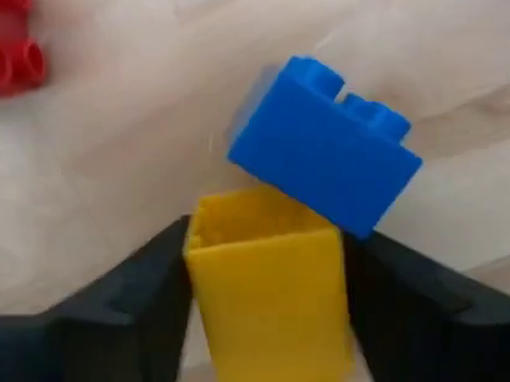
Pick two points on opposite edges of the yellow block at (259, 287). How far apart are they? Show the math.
Actual size ~ 3.0 cm
Edges: (196, 294), (343, 280)
Size in the image = sqrt((343 - 196)**2 + (294 - 280)**2) = 148 px
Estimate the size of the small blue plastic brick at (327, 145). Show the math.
Actual size ~ 3.3 cm
Edges: (253, 96), (400, 193)
Size in the image = sqrt((400 - 253)**2 + (193 - 96)**2) = 176 px
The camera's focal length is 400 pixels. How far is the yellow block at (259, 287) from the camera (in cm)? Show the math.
Depth = focal length * actual size / size in the image = 400 * 3.0 / 148 = 8.1 cm
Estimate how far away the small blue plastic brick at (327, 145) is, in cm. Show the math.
Depth = focal length * actual size / size in the image = 400 * 3.3 / 176 = 7.5 cm
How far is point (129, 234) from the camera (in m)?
0.114
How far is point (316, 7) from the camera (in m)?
0.094
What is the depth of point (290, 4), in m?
0.094
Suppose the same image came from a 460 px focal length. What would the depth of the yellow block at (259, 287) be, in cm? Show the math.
Depth = focal length * actual size / size in the image = 460 * 3.0 / 148 = 9.3 cm
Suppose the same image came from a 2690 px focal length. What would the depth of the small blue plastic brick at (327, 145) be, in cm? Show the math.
Depth = focal length * actual size / size in the image = 2690 * 3.3 / 176 = 50.4 cm
